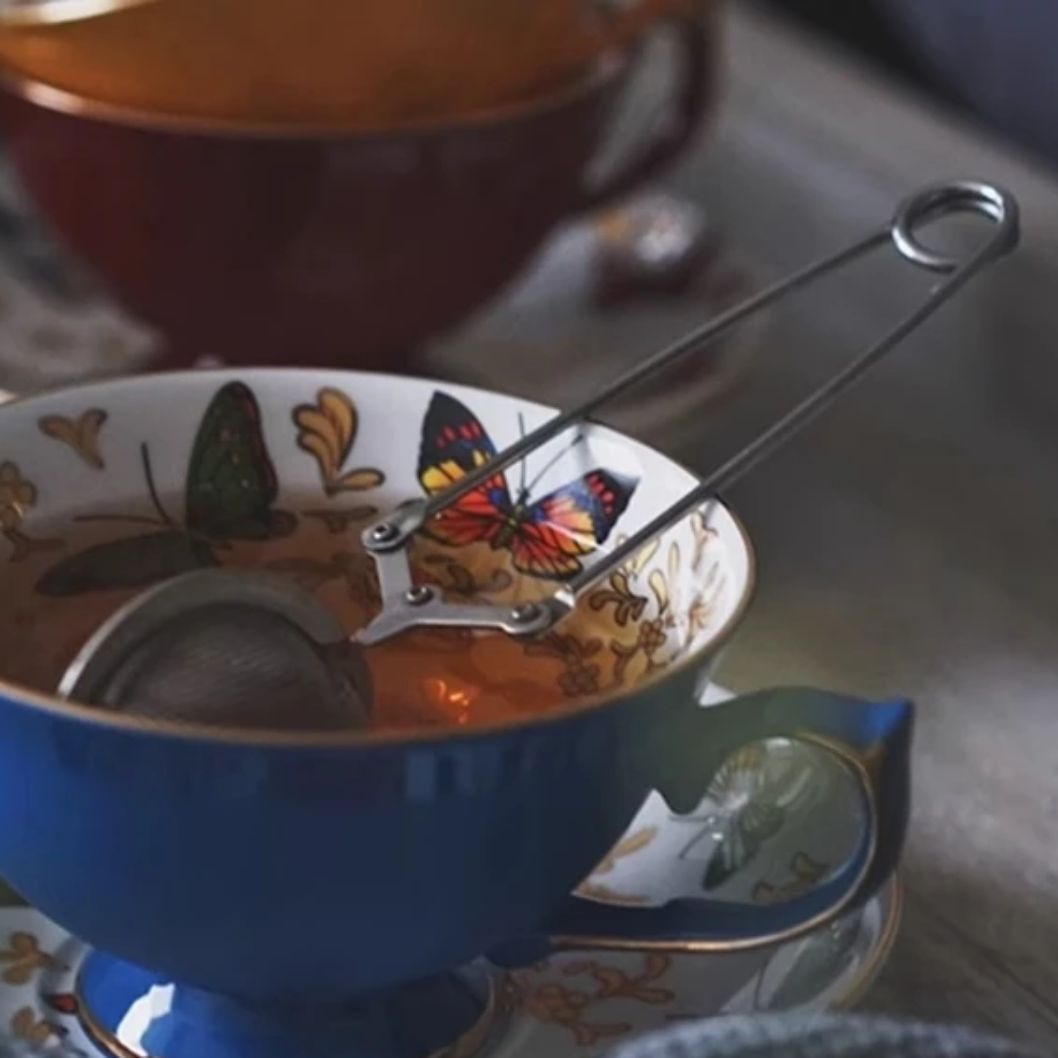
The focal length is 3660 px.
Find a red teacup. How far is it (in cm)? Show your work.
Location: (341, 204)
Endpoints: (66, 238), (683, 148)
Span in pixels = √((683 - 66)² + (238 - 148)²) = 624 px
Physical span ≈ 9.4 cm
Distance = focal length · physical span / span in pixels = 3660 · 9.4 / 624 = 55.1 cm
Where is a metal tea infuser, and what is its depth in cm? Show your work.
Location: (314, 653)
Endpoints: (68, 698), (1017, 227)
Span in pixels = √((1017 - 68)² + (698 - 227)²) = 1059 px
Physical span ≈ 11.8 cm
Distance = focal length · physical span / span in pixels = 3660 · 11.8 / 1059 = 40.8 cm
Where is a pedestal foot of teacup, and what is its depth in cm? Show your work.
Location: (285, 1034)
Endpoints: (83, 1027), (483, 1045)
Span in pixels = √((483 - 83)² + (1045 - 1027)²) = 400 px
Physical span ≈ 4.6 cm
Distance = focal length · physical span / span in pixels = 3660 · 4.6 / 400 = 42.1 cm
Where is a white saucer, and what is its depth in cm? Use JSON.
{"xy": [10, 965], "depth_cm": 43.5}
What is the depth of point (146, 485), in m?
0.448
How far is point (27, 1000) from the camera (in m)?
0.430
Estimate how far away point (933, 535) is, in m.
0.557
